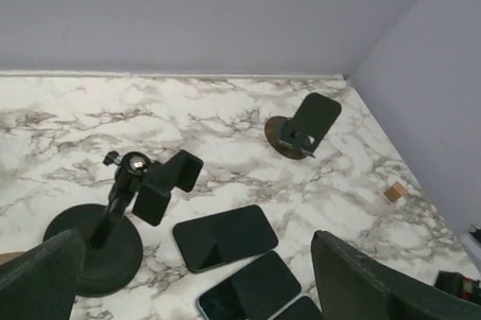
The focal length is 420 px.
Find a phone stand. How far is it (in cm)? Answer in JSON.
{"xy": [294, 137], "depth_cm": 69.0}
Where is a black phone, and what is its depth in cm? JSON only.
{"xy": [228, 236], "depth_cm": 56.4}
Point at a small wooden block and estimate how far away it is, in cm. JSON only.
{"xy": [396, 192], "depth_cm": 76.1}
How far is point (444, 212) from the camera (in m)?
0.852
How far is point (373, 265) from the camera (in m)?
0.108
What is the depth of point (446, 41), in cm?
80.0
